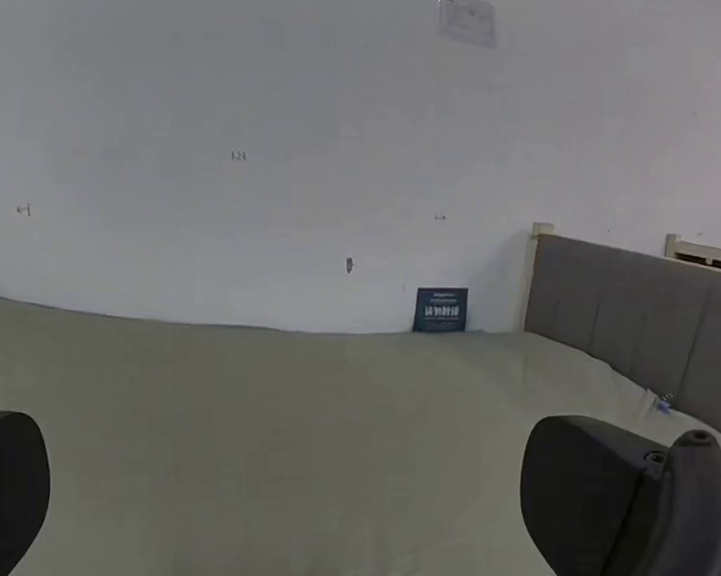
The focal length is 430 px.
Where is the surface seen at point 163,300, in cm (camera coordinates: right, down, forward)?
(-55.0, 5.0, 111.6)

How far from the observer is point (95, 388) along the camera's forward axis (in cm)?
66.1

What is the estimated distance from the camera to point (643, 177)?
1.44m

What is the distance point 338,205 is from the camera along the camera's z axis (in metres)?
1.18

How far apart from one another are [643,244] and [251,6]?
5.506 feet

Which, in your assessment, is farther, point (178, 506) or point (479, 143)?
point (479, 143)

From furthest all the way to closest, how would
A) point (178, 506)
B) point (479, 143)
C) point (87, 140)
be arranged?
1. point (479, 143)
2. point (87, 140)
3. point (178, 506)

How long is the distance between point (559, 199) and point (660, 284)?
624mm

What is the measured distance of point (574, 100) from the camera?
1.29 metres

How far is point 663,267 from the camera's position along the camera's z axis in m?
0.80

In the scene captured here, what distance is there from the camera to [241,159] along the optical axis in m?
1.08

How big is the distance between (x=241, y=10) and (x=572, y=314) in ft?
4.07

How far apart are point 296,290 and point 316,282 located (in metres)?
0.06

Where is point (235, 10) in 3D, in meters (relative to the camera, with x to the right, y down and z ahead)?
(-0.329, -0.766, 0.965)

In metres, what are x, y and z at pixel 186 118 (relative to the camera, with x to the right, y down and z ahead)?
(-0.465, -0.452, 1.013)

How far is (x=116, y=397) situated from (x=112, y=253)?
0.56m

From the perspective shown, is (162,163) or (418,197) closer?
(162,163)

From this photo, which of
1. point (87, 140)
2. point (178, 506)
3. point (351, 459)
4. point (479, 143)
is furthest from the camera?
point (479, 143)

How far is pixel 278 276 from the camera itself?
118.1cm

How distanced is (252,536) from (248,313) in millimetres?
807

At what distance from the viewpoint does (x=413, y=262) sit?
1.27 m

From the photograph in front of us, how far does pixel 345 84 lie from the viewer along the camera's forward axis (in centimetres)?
109.6
